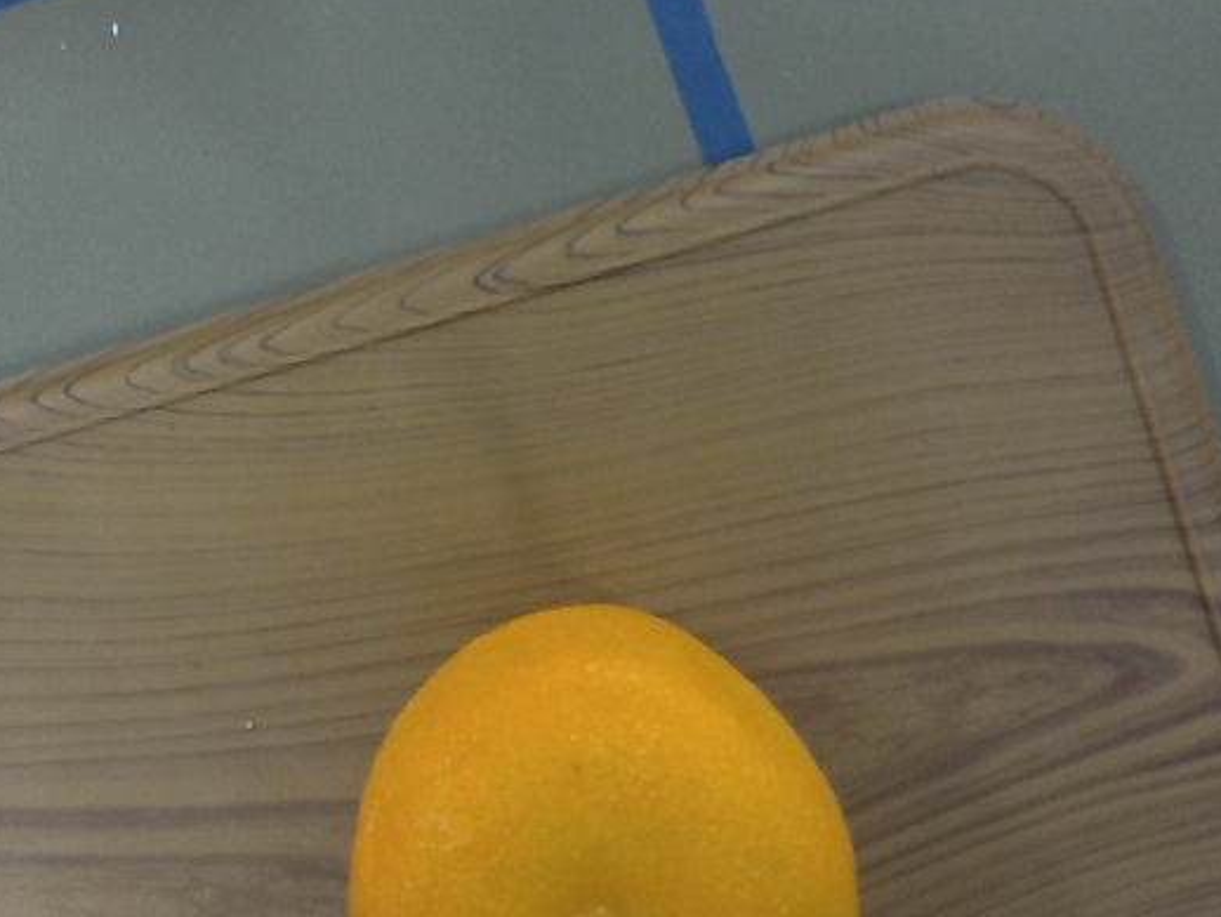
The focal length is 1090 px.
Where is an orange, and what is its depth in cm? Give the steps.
Position in the image: (583, 764)
Opposite edges: (375, 761), (814, 761)
Size in the image = 814 - 375 = 439 px
Real size: about 6.6 cm
Distance = focal length * real size / size in the image = 1090 * 6.6 / 439 = 16.4 cm
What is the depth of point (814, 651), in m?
0.193
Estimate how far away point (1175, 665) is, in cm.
18.7
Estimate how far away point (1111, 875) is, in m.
0.187
